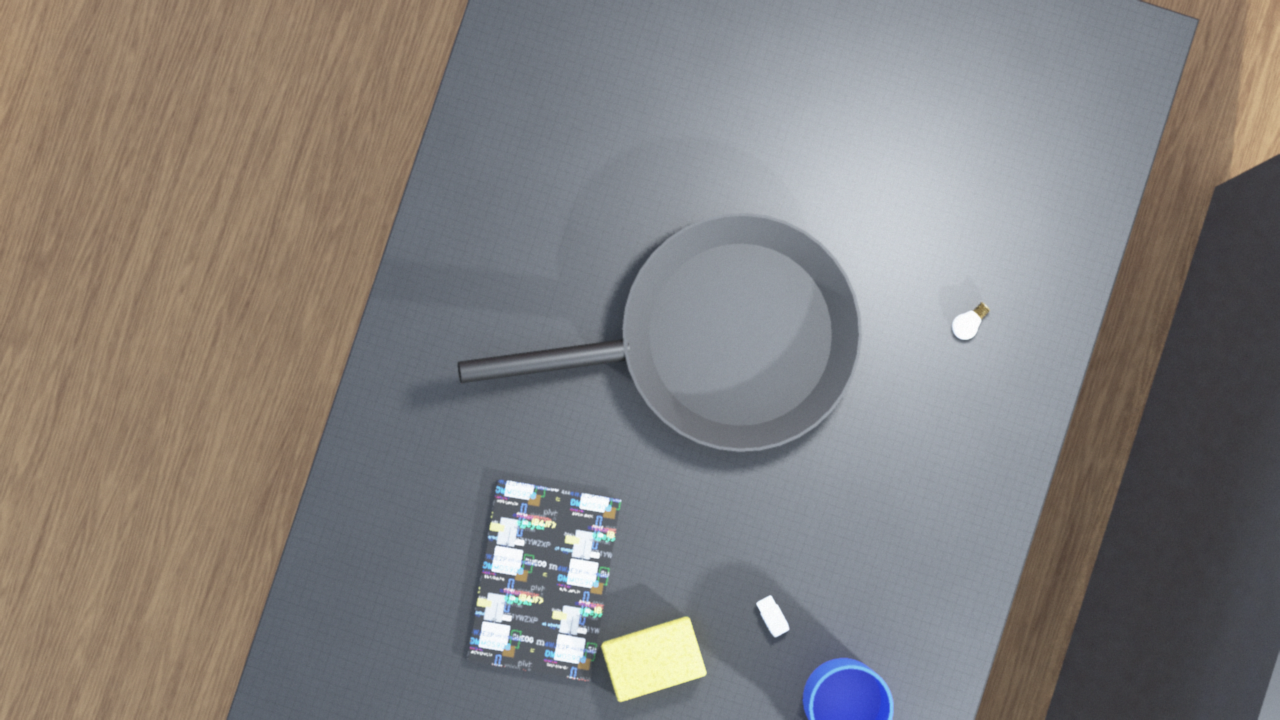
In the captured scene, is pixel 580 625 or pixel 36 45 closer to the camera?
pixel 580 625

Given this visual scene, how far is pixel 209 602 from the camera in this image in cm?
335.4

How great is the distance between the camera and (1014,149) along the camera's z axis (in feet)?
8.16

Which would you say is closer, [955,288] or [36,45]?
[955,288]

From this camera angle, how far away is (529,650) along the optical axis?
245.1 cm

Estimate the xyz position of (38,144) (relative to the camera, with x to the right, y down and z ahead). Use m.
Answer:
(-0.840, -0.301, 3.387)

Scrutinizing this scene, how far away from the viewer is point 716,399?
247.0cm

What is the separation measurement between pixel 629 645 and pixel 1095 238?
2.071 feet

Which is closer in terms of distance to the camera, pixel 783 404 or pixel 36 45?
pixel 783 404

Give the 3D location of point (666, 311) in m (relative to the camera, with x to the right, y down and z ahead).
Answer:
(0.027, -0.049, 2.475)

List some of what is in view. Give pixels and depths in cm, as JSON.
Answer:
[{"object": "sponge", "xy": [653, 658], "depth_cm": 242.5}, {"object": "pan", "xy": [726, 334], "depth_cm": 247.3}]

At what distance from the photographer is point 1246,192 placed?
3.16 meters

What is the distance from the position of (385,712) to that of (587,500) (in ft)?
0.97

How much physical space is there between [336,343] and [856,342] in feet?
3.73

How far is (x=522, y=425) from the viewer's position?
8.113 ft

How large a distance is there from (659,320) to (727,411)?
0.12 m

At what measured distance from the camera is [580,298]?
247.9cm

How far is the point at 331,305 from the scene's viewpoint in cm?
337.5
